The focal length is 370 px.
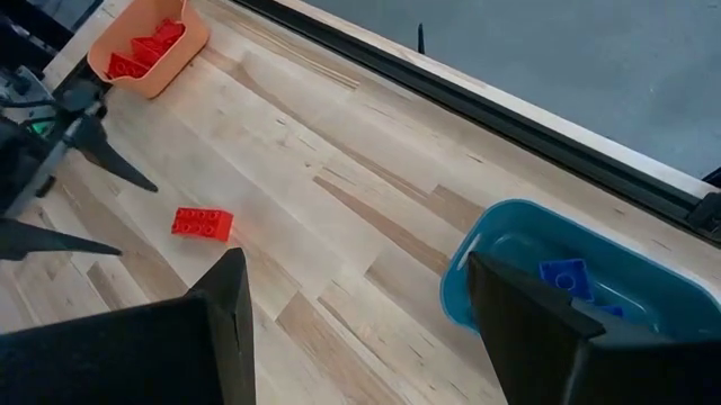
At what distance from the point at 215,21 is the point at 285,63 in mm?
166

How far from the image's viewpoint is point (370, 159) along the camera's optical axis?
385 millimetres

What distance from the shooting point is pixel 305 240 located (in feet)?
1.240

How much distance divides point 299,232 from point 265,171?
0.090 meters

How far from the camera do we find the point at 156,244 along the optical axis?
0.437 m

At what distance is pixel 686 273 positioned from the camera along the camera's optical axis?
0.889ft

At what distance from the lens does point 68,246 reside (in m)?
0.299

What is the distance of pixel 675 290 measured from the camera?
0.233 metres

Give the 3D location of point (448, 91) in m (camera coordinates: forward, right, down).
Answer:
(0.371, 0.082, -0.114)

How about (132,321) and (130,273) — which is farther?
(130,273)

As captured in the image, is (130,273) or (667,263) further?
(130,273)

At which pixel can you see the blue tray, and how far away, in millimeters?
[517, 239], 310 millimeters

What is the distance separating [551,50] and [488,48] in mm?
214

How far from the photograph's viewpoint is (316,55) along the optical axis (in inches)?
17.82

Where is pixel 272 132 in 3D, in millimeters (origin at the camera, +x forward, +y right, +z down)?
(437, -114, -86)

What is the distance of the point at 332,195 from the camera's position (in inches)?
15.14

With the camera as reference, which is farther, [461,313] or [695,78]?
[695,78]

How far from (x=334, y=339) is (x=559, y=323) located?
0.297 m
